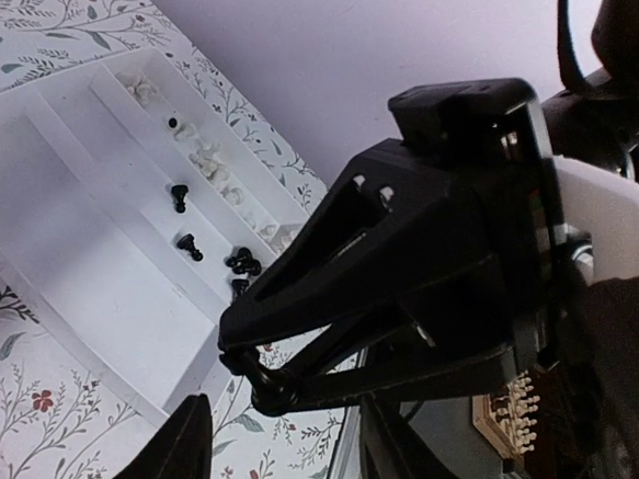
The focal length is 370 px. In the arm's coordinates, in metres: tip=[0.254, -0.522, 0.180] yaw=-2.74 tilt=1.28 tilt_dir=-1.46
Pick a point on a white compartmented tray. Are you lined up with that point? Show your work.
White compartmented tray: at (58, 170)
Going straight down, the gripper lands at: (98, 436)
Offset right in the picture ~ -0.088 m
Offset up in the picture ~ 0.174 m
Picture right, in the arm's axes = (cos(yaw), sin(yaw)) = (cos(-2.74), sin(-2.74)) = (-0.920, -0.391)
Picture up, in the arm's axes = (-sin(yaw), cos(yaw)) = (0.391, -0.920)
Move = offset right * picture right + offset up * picture up = -0.088 * (-0.920, -0.391) + 0.174 * (0.391, -0.920) = (0.149, -0.126) m
Target = tip + move = (0.254, -0.522) + (0.149, -0.126) = (0.403, -0.648) m
Length of the move = sqrt(0.149**2 + (-0.126)**2) = 0.195 m
Lined up (within 0.02 m)? 0.195 >= 0.02, so no
